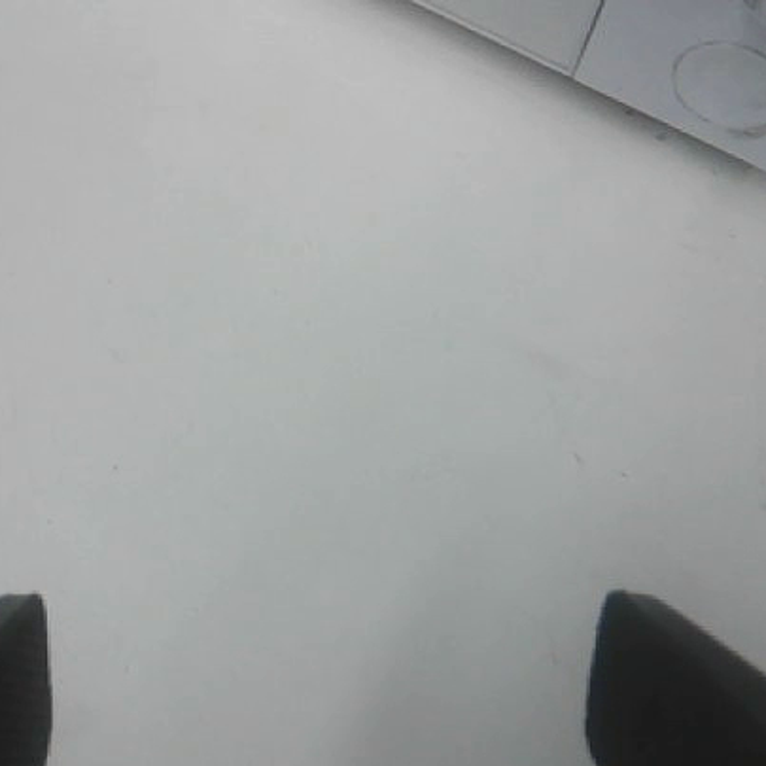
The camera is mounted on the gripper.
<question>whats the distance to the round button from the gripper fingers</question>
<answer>about 250 mm</answer>
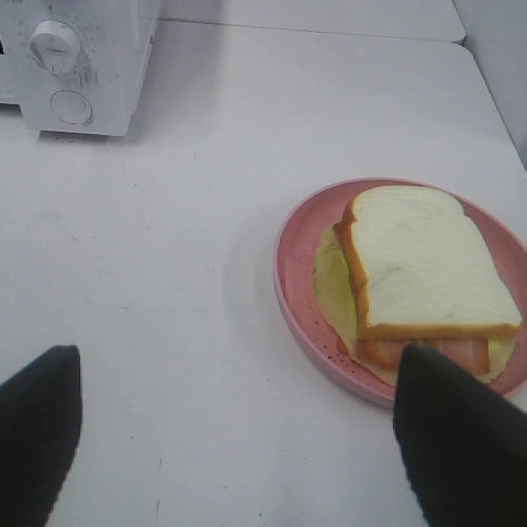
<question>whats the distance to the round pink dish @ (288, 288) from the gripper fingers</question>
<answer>about 309 mm</answer>
